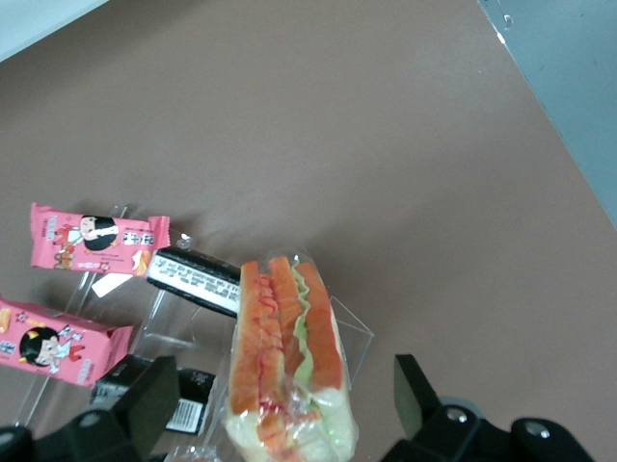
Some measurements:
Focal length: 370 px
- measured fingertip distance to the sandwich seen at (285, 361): 0.7 cm
